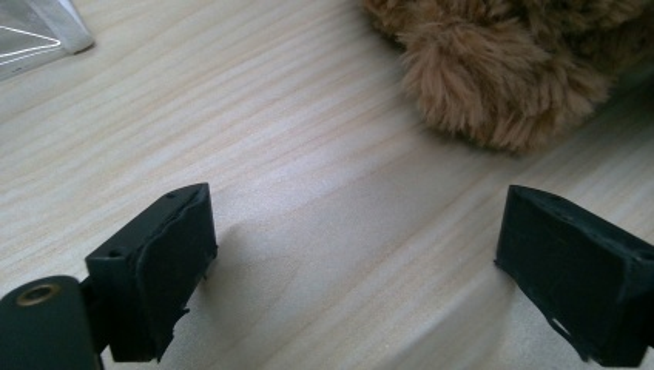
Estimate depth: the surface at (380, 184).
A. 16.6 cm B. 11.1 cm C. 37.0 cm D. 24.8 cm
B
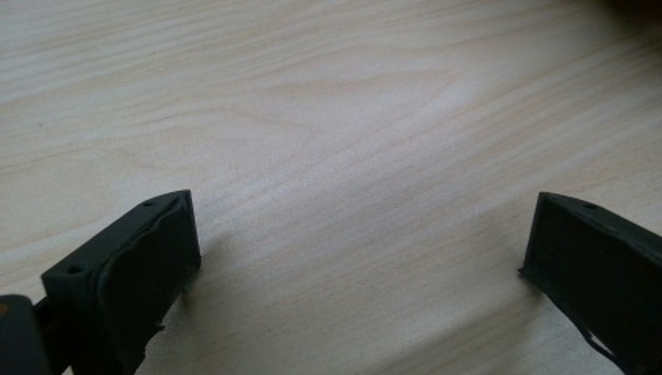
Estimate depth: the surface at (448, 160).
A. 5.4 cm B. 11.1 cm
B
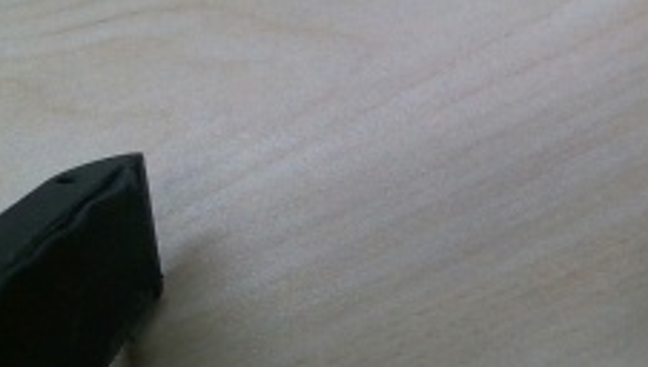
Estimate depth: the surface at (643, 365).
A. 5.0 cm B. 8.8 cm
B
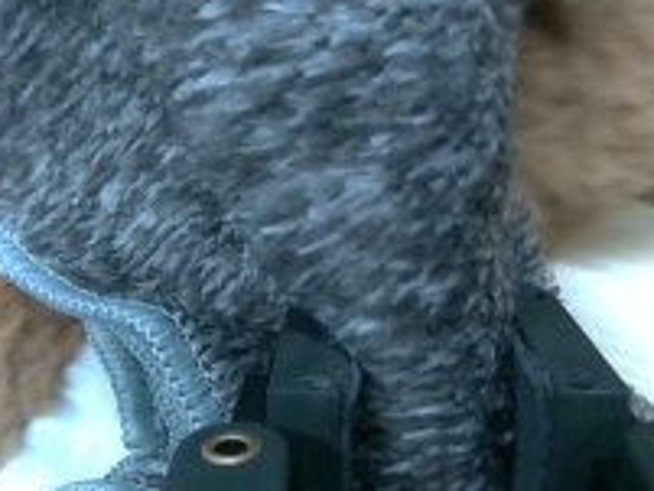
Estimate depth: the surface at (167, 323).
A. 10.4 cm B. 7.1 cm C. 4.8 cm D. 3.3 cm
A
